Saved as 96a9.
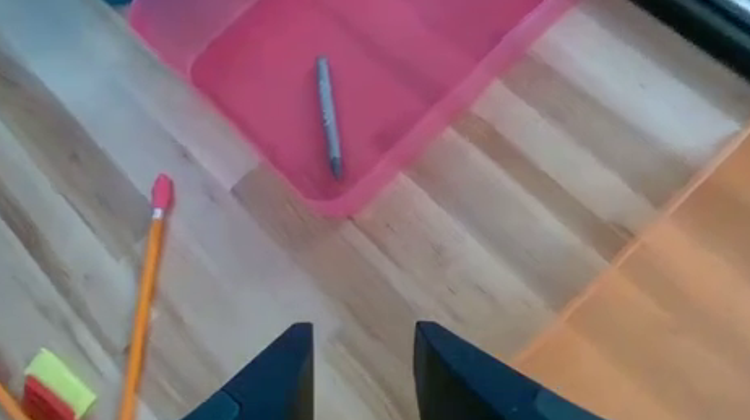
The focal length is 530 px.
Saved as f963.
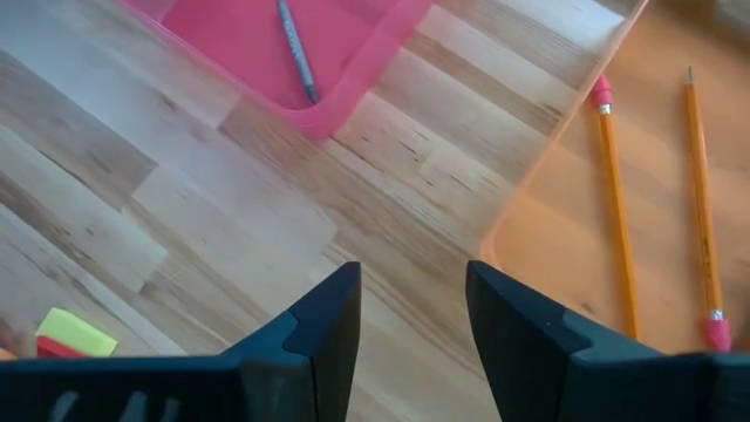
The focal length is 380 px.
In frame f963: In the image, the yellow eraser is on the left.
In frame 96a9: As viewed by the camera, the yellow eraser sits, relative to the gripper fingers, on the left.
